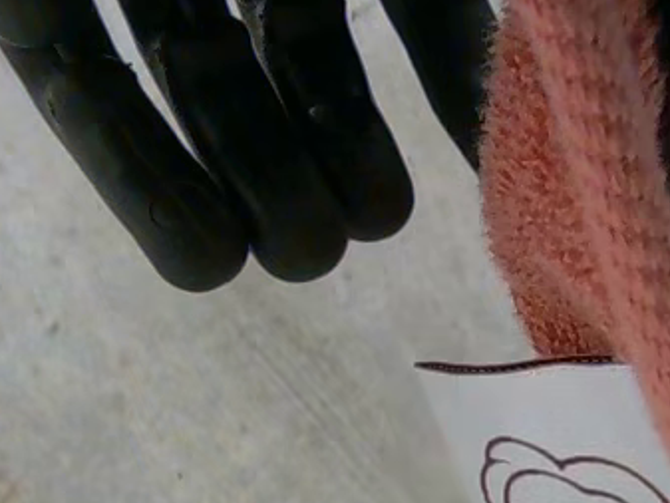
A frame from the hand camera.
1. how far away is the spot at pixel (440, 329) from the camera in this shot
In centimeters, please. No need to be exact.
Close to 81 centimeters.
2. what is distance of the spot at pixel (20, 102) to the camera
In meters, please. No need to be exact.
Close to 0.76 meters.
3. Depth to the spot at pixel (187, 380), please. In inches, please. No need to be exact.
It's 29 inches away.
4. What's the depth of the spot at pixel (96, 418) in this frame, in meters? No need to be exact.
Somewhere near 0.70 meters.
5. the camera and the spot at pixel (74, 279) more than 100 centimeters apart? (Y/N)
N
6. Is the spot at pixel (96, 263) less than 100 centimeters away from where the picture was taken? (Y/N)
Y
